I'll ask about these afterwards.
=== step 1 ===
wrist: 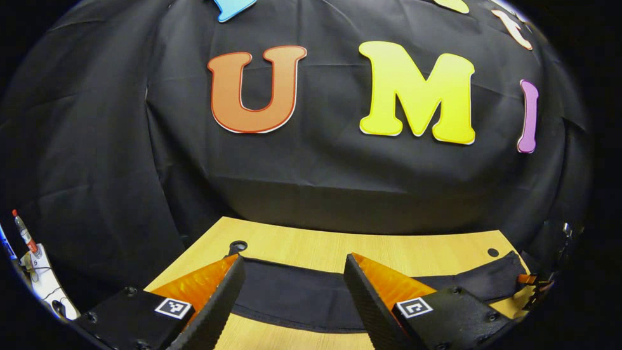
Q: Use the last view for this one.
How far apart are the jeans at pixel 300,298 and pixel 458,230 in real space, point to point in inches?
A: About 22.9 inches.
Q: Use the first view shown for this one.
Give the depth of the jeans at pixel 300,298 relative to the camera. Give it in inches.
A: About 15.2 inches.
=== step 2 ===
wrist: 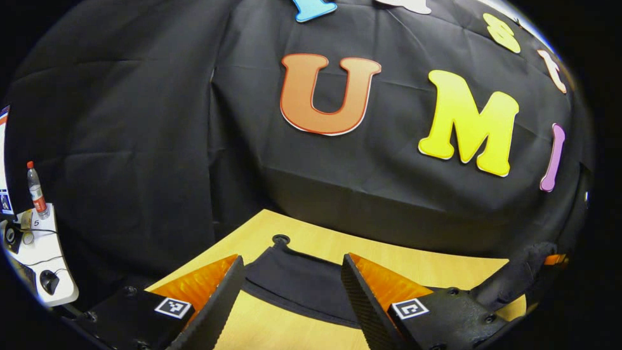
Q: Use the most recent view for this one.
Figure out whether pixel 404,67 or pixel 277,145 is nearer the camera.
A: Pixel 404,67.
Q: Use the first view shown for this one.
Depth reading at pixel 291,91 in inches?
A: About 20.0 inches.
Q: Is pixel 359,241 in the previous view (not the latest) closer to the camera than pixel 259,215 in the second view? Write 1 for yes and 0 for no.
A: 1
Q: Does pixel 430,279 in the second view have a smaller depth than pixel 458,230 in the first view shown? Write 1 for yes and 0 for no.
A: 1
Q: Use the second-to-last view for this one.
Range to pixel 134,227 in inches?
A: About 21.0 inches.
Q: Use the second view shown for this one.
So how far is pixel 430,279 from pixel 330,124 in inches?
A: About 24.1 inches.
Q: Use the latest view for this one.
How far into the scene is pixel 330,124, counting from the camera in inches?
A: About 23.2 inches.
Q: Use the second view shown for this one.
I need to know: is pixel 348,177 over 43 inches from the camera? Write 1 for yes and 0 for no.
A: 0
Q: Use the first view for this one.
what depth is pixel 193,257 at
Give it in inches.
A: About 18.3 inches.
